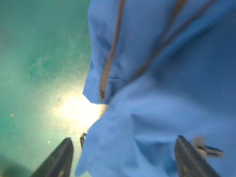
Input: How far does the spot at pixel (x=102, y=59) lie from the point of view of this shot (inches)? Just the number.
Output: 7.1
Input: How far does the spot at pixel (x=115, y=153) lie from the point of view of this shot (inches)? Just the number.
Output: 8.5
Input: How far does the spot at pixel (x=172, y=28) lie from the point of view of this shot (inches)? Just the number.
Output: 5.9
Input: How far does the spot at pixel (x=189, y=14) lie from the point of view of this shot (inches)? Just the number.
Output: 5.5
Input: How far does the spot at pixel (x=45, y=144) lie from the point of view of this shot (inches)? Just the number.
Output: 10.1
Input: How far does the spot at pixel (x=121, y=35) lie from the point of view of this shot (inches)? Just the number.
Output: 6.4
